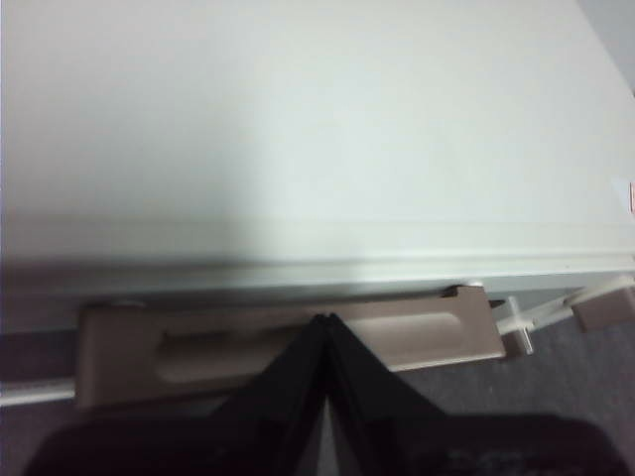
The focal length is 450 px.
depth to the surface at (569, 79) = 0.250 m.
depth to the tan bar handle near (223, 359) = 0.116 m.
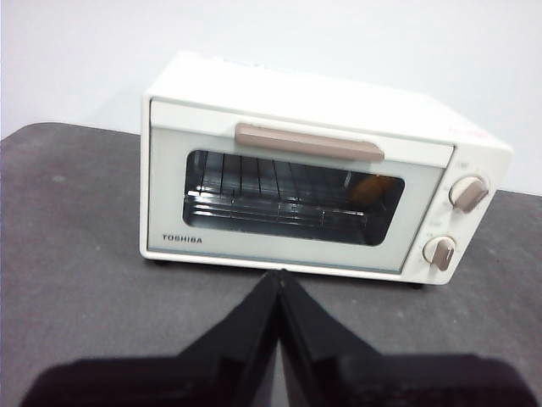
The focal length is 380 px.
depth to the surface at (122, 63) = 0.698 m.
depth to the surface at (23, 22) = 0.652 m.
